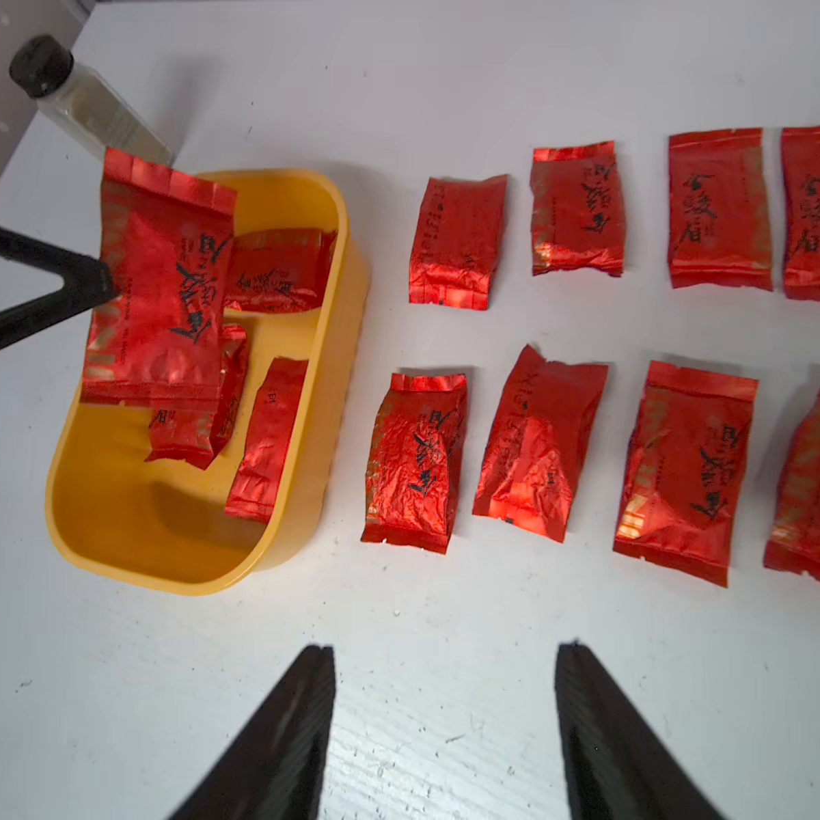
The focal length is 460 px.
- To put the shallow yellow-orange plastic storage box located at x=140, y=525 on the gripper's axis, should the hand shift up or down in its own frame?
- The gripper should go down.
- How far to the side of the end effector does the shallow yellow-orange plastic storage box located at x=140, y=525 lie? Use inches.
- Close to 7.9 in to the left.
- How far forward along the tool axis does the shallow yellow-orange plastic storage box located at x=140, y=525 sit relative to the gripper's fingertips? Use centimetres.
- Roughly 17.6 cm.
